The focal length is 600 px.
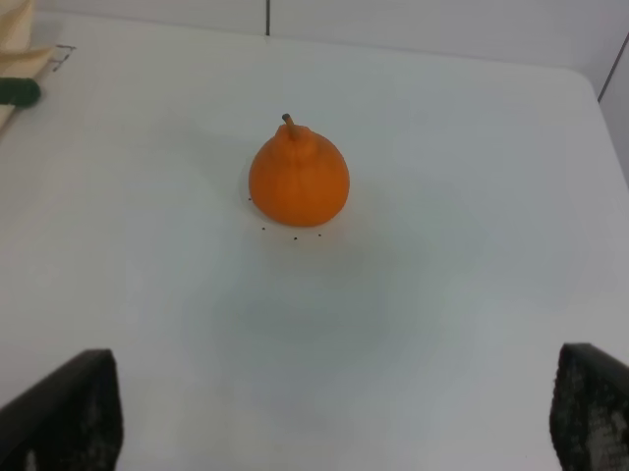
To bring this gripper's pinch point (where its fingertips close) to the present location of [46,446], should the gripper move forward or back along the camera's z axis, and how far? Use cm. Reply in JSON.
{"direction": "back", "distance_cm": 2.9}

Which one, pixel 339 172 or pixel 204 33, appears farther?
pixel 204 33

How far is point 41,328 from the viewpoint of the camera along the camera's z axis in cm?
43.0

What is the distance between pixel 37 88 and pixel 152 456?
15.37 inches

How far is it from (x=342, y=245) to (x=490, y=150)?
203mm

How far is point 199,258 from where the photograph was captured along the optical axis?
0.481 m

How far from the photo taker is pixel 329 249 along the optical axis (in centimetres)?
49.8

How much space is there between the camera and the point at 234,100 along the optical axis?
623 millimetres

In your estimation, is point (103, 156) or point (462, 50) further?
point (462, 50)

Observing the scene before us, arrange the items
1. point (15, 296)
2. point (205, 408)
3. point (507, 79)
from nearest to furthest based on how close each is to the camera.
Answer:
point (205, 408) → point (15, 296) → point (507, 79)

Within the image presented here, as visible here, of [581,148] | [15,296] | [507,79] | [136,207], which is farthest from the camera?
[507,79]

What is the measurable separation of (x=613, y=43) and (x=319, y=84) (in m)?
0.333

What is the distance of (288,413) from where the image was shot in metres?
0.399

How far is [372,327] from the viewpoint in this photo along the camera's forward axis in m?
0.449

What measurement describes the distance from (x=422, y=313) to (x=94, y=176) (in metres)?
0.309

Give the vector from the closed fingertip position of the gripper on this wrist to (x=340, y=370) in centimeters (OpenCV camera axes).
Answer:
(1.4, 6.5, 30.3)

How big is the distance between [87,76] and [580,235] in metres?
0.510

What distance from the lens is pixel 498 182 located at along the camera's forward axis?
56.8 cm

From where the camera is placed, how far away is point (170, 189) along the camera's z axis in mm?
530

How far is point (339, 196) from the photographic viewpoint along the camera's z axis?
1.638 feet

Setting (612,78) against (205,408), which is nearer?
(205,408)

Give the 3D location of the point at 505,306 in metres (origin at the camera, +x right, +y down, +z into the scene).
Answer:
(0.148, 0.055, 0.471)

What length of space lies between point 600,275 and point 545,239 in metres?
0.052

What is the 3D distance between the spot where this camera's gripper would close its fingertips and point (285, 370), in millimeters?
308

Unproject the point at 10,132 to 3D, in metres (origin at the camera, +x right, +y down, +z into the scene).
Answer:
(-0.286, -0.097, 0.564)

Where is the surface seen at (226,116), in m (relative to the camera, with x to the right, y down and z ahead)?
(-0.091, -0.122, 0.605)

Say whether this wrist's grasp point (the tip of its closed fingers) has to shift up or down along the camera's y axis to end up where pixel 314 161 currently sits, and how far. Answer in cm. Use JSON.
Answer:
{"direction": "up", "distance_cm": 8.9}
